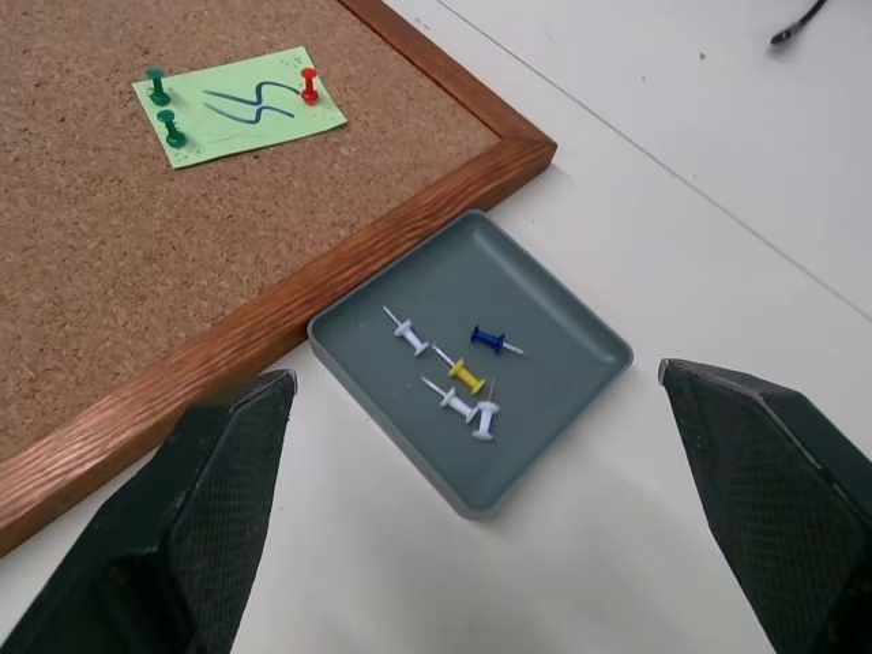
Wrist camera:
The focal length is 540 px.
Q1. Determine the physical width of the grey tray. (in inches) Number only.
A1. 3.5

Q2. How far is the green note to the grey tray? (in inches) Number only.
A2. 6.2

Q3. What's the distance from my viewpoint to the green note? (in inches) Number only.
A3. 9.0

Q4. So how far away from us is the grey tray in this picture? (in inches) Number only.
A4. 8.5

